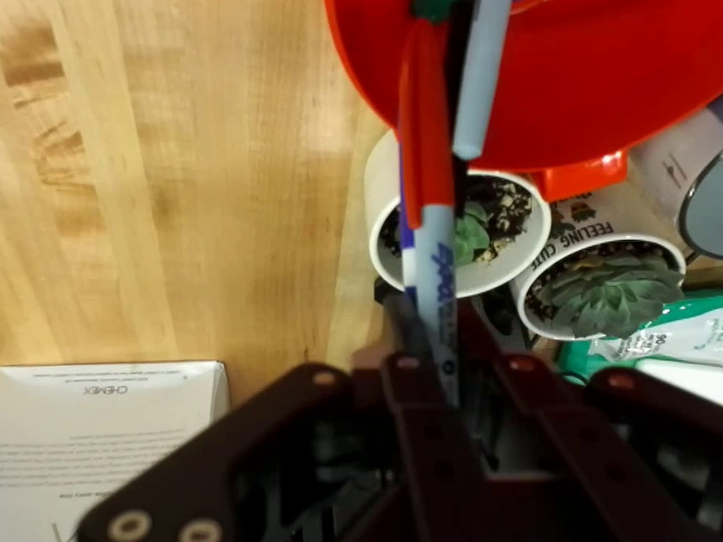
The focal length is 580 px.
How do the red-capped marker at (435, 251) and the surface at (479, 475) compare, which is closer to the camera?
The surface at (479, 475) sits closer.
